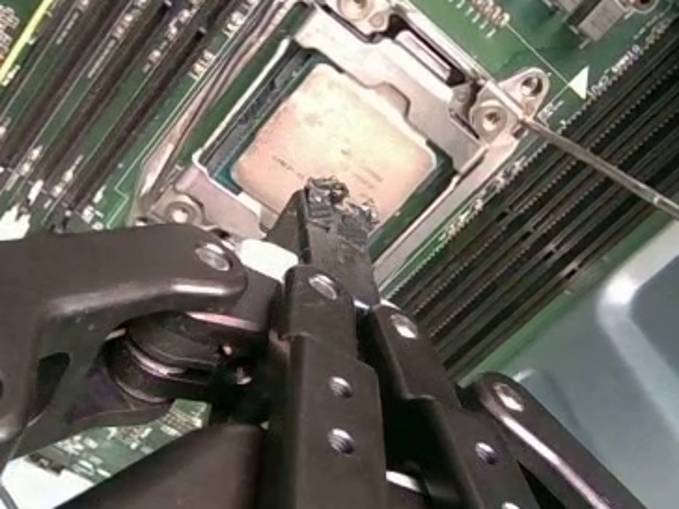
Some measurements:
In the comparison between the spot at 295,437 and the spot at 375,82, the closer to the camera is the spot at 295,437.
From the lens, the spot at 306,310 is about 11.4 centimetres away.
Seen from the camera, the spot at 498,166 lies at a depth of 20.6 centimetres.
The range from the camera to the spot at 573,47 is 19.1 centimetres.
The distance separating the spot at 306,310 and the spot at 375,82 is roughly 8.5 centimetres.
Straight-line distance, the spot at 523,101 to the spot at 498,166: 1.9 centimetres.
